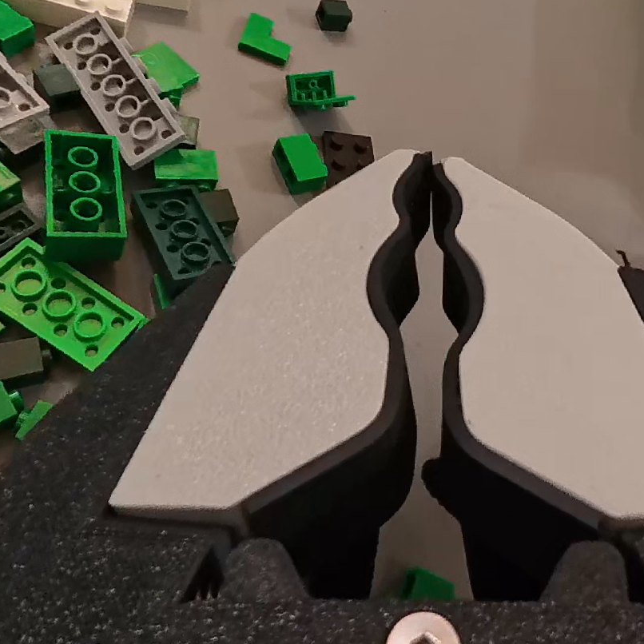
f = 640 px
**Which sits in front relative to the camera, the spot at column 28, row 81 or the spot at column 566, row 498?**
The spot at column 566, row 498

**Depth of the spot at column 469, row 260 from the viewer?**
9.4 cm

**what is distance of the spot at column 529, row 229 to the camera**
9.7 cm

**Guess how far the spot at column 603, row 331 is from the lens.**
8.0 cm

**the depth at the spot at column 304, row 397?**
7.9 cm

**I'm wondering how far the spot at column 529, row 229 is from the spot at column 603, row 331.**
2.3 cm

